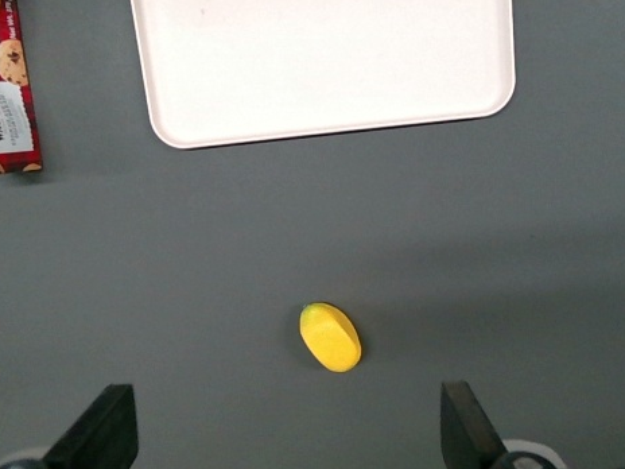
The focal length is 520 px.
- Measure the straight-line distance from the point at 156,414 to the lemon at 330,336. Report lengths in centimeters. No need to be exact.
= 24
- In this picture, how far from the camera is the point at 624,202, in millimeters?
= 554
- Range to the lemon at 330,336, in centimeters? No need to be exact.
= 57
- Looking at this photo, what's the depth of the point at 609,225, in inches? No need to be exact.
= 22
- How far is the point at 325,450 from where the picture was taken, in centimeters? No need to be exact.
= 64
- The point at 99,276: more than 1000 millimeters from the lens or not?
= No
